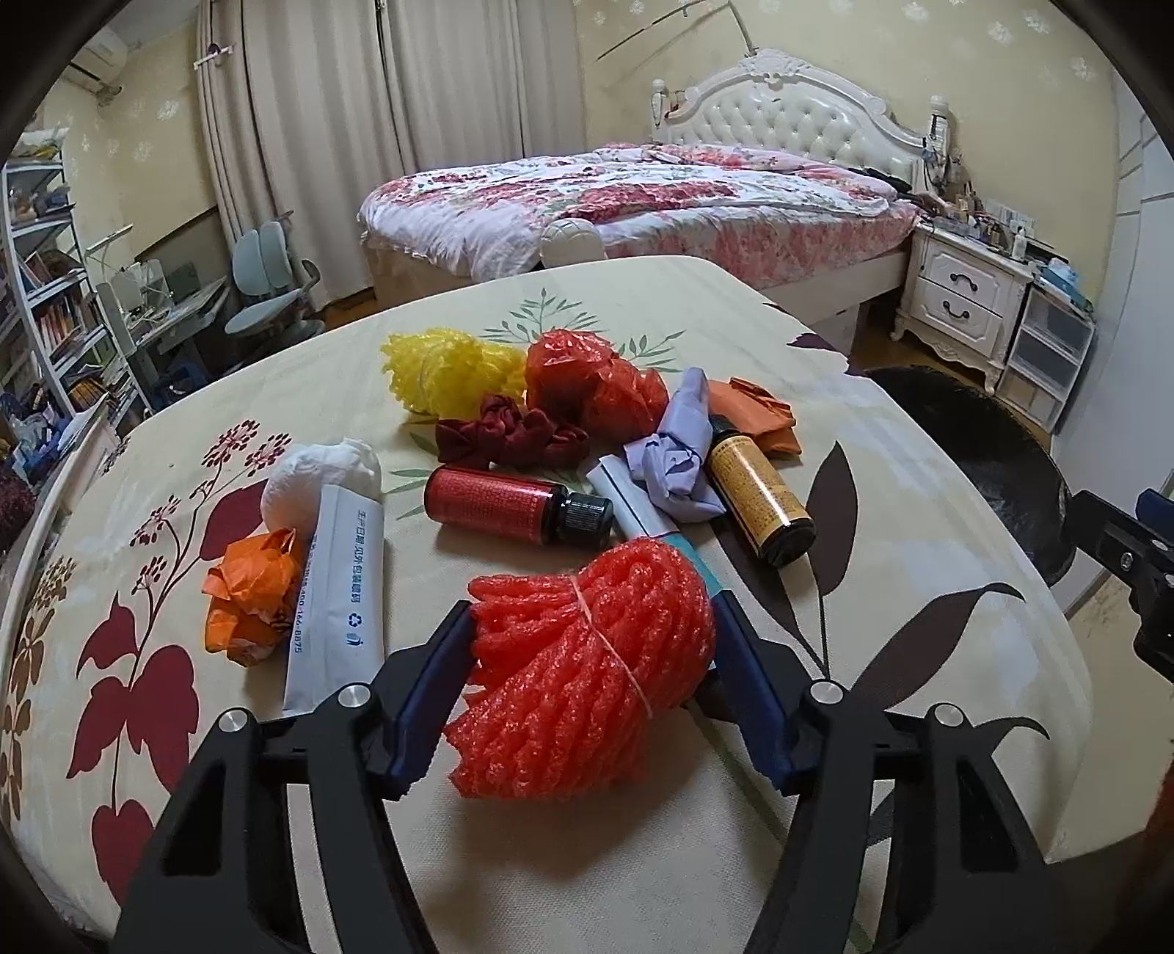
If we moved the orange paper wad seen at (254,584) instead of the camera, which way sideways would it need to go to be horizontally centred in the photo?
Right.
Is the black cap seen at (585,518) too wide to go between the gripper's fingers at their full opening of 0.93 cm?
Yes.
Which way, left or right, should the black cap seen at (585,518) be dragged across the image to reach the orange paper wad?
Left.
